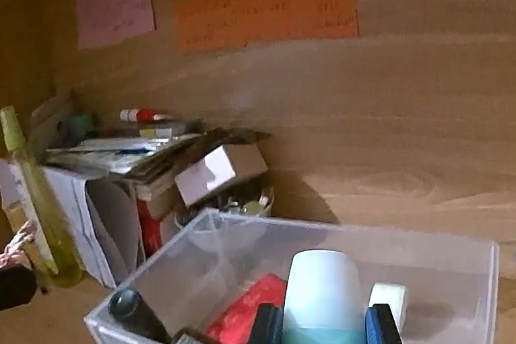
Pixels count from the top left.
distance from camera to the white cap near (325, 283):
12 cm
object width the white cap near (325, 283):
2 cm
